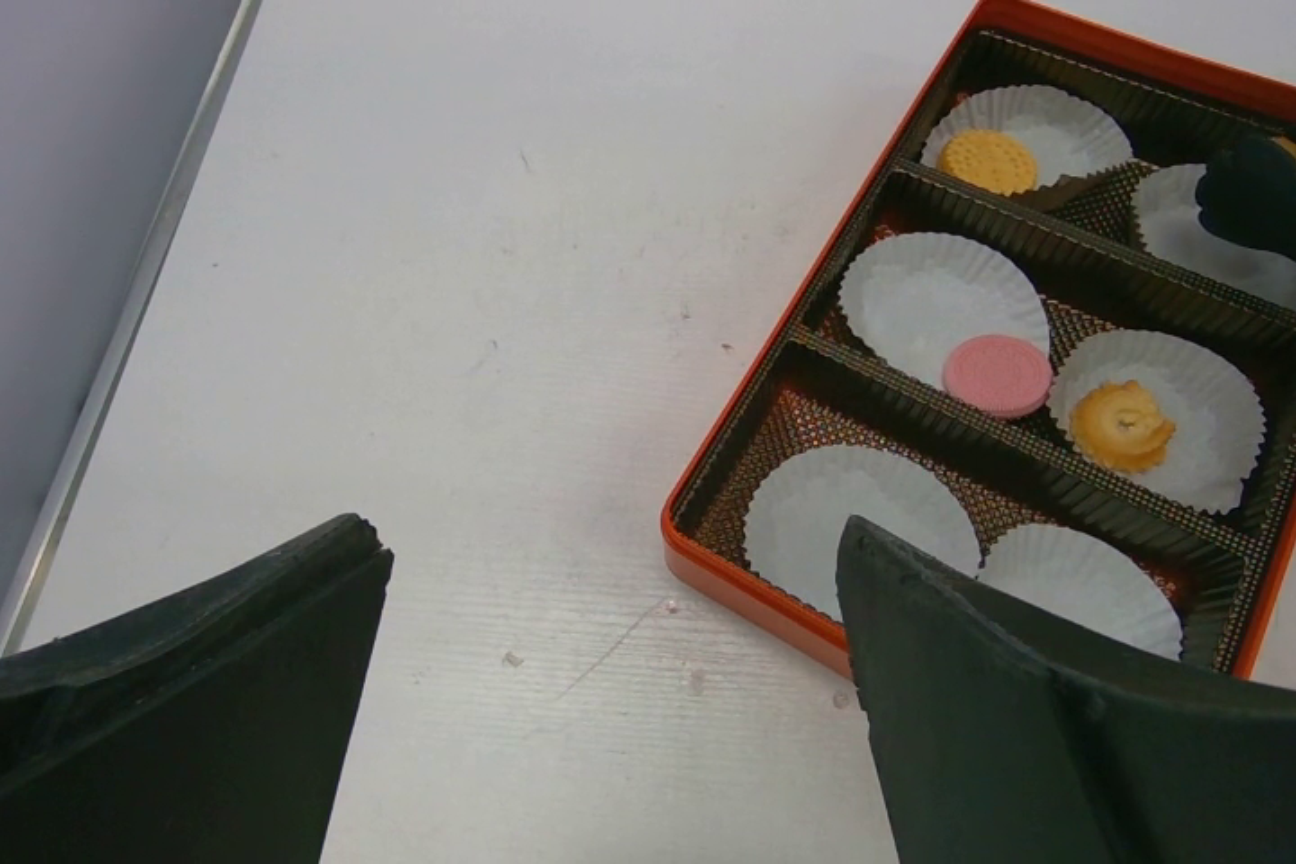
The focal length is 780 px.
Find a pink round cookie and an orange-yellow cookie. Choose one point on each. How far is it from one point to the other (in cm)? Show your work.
Pink round cookie: at (996, 373), depth: about 34.5 cm
Orange-yellow cookie: at (985, 157), depth: about 39.0 cm
Offset across the image: about 11.4 cm
Depth offset = 39.0 - 34.5 = 4.5 cm
Straight-line distance = sqrt(offset across the image^2 + depth offset^2) = sqrt(11.4^2 + 4.5^2) = 12.3 cm
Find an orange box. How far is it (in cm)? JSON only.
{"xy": [821, 395], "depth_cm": 34.7}
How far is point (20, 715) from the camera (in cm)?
6.3
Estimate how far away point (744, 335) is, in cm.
38.3
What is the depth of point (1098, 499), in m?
0.30
